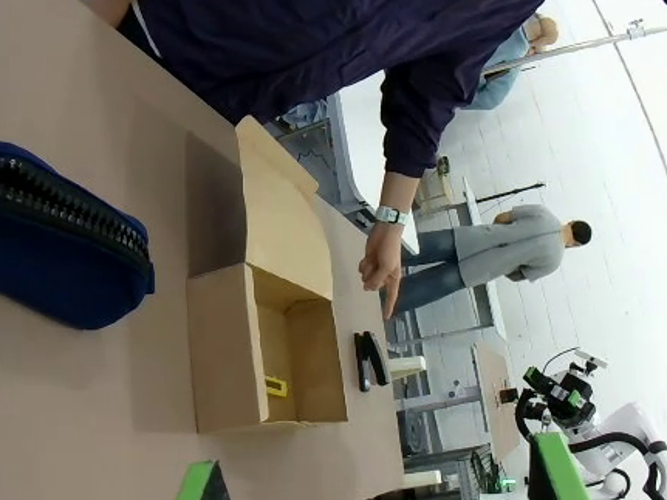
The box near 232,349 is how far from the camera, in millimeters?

It's roughly 603 mm from the lens.

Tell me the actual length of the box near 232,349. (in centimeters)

About 40.5 cm, I think.

